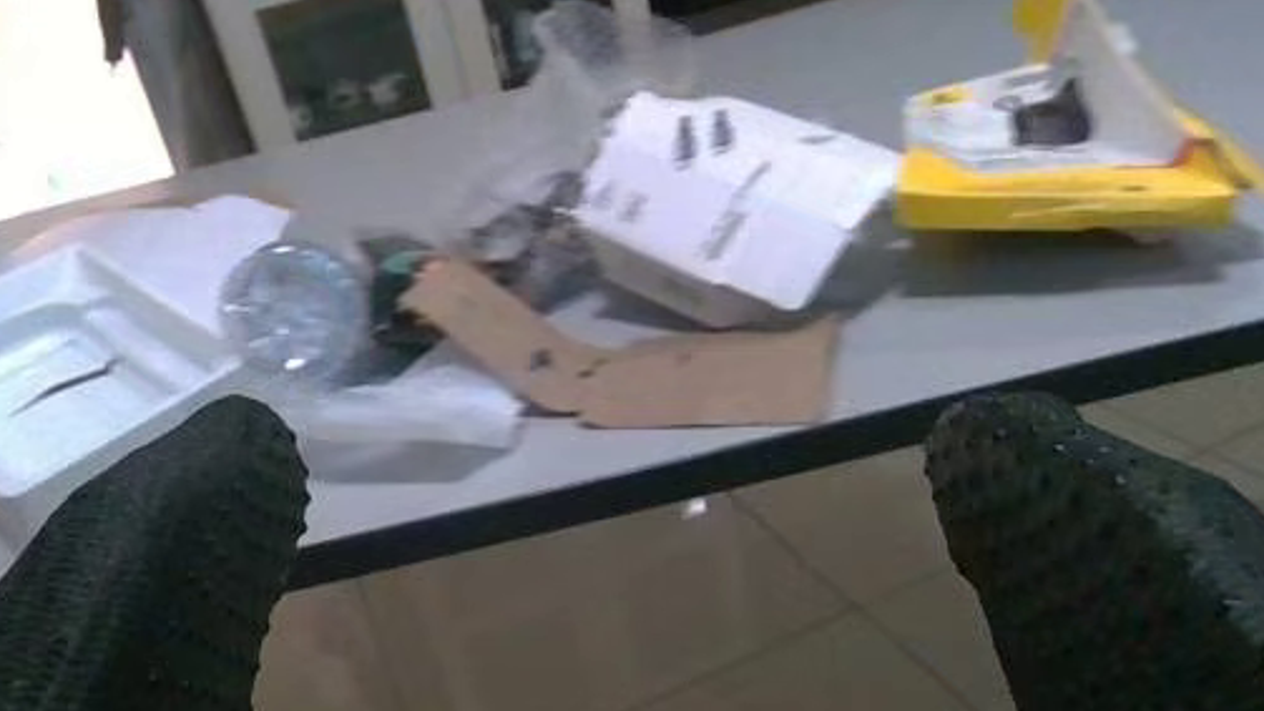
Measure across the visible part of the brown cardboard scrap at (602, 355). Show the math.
Physical span ≈ 14.1 cm
Endpoints: (444, 330), (829, 391)
Span in pixels = sqrt((829 - 444)^2 + (391 - 330)^2) = 390 px
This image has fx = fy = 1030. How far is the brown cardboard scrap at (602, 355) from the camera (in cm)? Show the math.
Depth = focal length * physical span / span in pixels = 1030 * 14.1 / 390 = 37.2 cm
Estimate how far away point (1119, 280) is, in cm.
37.4
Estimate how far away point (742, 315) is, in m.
0.395
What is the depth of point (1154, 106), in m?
0.388
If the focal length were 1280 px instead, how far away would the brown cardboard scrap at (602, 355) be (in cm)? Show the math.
Depth = focal length * physical span / span in pixels = 1280 * 14.1 / 390 = 46.3 cm
